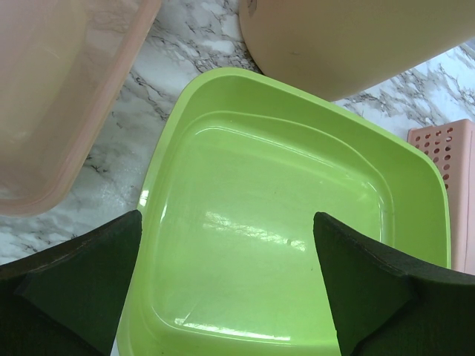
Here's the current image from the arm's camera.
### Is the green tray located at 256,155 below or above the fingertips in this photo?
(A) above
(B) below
(A) above

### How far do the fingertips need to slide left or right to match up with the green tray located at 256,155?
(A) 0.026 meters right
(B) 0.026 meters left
(A) 0.026 meters right

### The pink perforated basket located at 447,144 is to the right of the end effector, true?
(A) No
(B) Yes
(B) Yes

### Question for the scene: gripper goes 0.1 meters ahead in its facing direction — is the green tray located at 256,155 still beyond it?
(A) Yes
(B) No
(A) Yes

